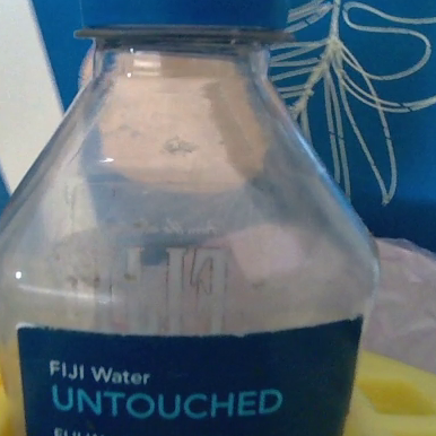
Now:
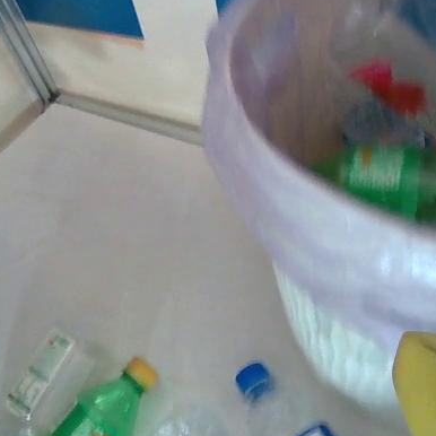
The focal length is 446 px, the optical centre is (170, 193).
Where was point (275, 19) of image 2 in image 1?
hidden
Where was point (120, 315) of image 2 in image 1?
out of view
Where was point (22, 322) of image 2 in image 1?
out of view
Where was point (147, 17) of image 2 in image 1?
hidden
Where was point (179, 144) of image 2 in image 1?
hidden
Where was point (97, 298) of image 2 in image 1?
out of view
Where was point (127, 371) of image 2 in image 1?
out of view
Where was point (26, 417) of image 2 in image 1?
out of view
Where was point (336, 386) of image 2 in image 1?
out of view
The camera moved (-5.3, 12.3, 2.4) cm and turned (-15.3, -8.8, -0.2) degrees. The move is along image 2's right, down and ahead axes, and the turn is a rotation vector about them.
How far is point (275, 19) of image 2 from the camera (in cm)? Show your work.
Same point in image 1: hidden, so can't triangulate
Estimated depth ≈ 27.4 cm
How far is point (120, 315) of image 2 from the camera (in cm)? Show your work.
Same point in image 1: out of view, so can't triangulate
Estimated depth ≈ 48.3 cm
